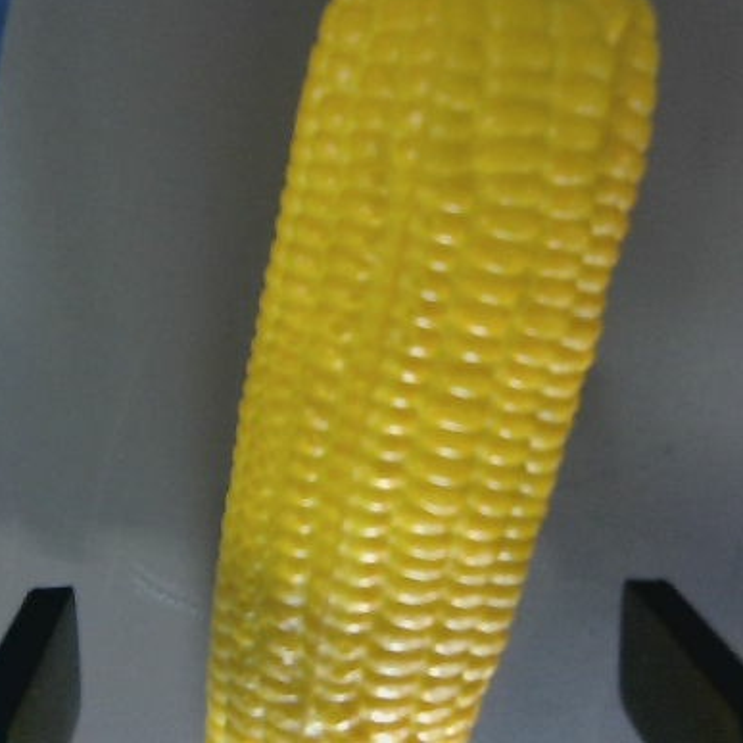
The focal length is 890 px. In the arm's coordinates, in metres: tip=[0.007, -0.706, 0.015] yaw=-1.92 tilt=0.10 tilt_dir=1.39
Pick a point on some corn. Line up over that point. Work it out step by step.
Corn: pixel (469, 158)
Spot straight below the gripper: (340, 604)
Gap right in the image ≈ 0.017 m
Gap up in the image ≈ 0.080 m
Image right, in the arm's axes = (cos(yaw), sin(yaw)) = (cos(-1.92), sin(-1.92)) = (-0.342, -0.940)
Image up, in the arm's axes = (-sin(yaw), cos(yaw)) = (0.940, -0.342)
Move = gap right × image right + gap up × image up = 0.017 × (-0.342, -0.940) + 0.080 × (0.940, -0.342) = (0.069, -0.043) m
Target = tip + move = (0.007, -0.706) + (0.069, -0.043) = (0.076, -0.749) m
Length of the move = √(0.069² + (-0.043)²) = 0.081 m
Already lined up (within 0.02 m)? 0.081 ≥ 0.02, so no
